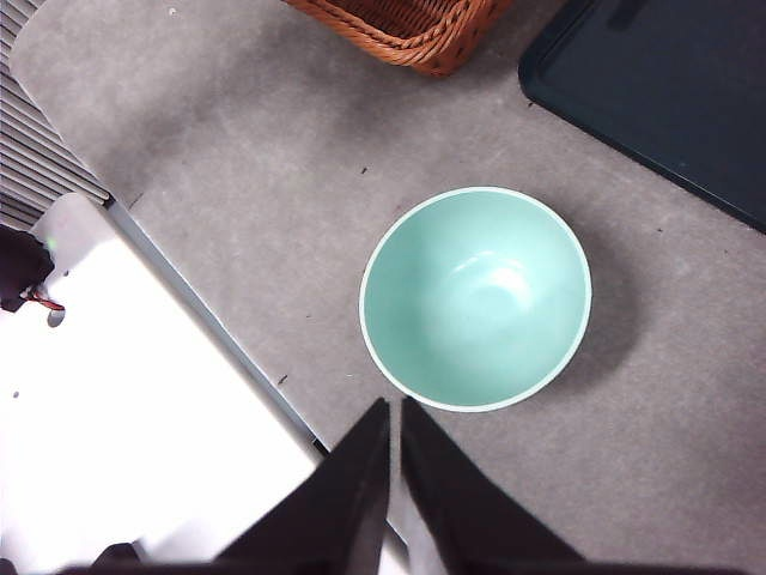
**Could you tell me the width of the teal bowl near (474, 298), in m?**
Around 0.121m across.

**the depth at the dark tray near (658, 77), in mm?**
The depth is 330mm.

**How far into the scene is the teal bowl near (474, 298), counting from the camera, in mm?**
331mm or so.

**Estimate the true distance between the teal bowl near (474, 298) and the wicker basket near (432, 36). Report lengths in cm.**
Estimated: 16.0cm.

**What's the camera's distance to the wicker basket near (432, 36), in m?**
Close to 0.326m.

